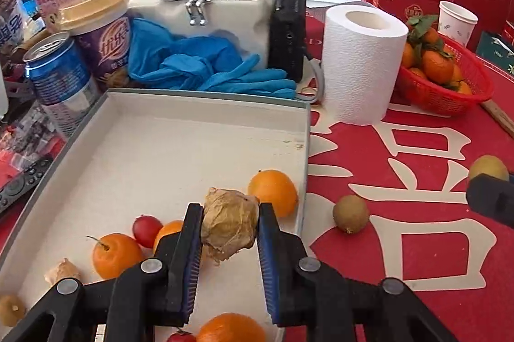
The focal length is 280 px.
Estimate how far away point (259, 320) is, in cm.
14.8
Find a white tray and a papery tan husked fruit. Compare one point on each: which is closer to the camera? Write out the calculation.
White tray: at (190, 132), depth ≈ 26.6 cm
Papery tan husked fruit: at (229, 226), depth ≈ 10.6 cm
Compare the depths: 10.6 < 26.6
Closer to the camera: papery tan husked fruit
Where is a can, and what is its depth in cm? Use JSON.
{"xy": [60, 86], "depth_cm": 22.3}
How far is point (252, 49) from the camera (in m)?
0.283
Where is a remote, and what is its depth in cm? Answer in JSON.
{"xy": [3, 209], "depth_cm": 20.3}
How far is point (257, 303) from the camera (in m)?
0.156
